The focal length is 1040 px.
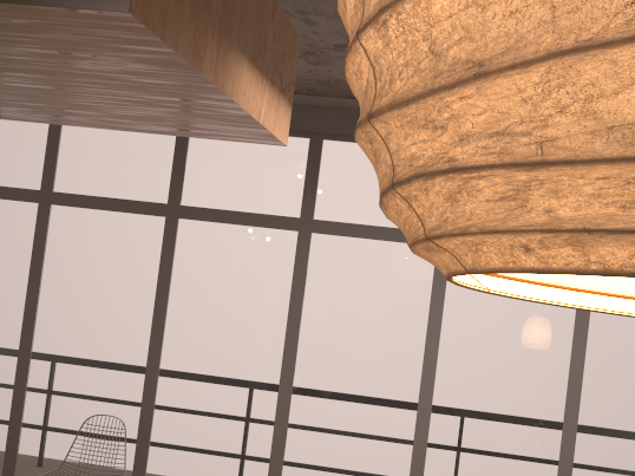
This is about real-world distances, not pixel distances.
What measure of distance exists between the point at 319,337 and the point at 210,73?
12.2 feet

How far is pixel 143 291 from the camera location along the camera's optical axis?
7.82m

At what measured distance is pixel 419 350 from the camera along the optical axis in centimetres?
737

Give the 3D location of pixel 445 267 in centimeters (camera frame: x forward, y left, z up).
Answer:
(36, -4, -1)

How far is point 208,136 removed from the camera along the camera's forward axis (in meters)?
5.37

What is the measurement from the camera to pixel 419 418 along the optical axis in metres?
7.31

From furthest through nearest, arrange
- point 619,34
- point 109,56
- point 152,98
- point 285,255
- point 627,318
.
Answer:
point 285,255
point 627,318
point 152,98
point 109,56
point 619,34

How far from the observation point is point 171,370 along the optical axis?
7719 millimetres

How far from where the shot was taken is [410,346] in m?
7.39

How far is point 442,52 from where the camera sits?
290 mm

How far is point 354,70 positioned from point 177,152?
761 centimetres

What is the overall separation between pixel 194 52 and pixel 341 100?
387 centimetres

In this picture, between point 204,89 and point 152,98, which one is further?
point 152,98

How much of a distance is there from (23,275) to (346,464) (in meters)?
2.86

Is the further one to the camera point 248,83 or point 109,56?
point 248,83

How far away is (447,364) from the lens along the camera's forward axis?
24.0 ft

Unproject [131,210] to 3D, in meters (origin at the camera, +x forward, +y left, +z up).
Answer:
(7.90, 1.39, 0.20)

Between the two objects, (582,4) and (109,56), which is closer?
(582,4)

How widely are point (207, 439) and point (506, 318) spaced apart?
7.73 ft

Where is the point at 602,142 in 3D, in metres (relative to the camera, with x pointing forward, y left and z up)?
(0.25, -0.07, 0.02)

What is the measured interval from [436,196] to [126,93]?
436 centimetres

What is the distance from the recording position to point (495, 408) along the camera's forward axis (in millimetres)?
7227

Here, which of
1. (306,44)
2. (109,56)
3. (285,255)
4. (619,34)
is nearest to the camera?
(619,34)
